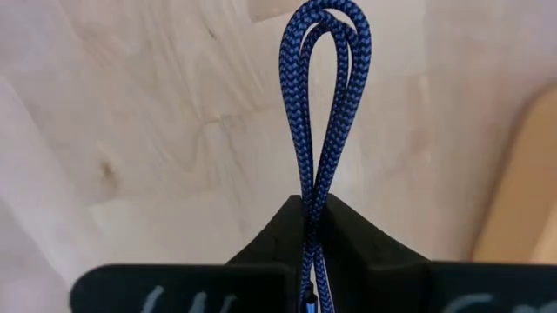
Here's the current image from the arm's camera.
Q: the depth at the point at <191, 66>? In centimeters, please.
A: About 15.9cm.
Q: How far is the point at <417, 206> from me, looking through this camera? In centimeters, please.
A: About 20.4cm.
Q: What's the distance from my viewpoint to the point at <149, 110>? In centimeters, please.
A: About 16.7cm.
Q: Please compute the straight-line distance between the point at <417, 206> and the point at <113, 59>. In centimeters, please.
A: About 22.0cm.
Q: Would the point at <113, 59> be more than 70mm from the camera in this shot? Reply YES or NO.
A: YES.
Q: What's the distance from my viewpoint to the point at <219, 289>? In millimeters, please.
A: About 35mm.
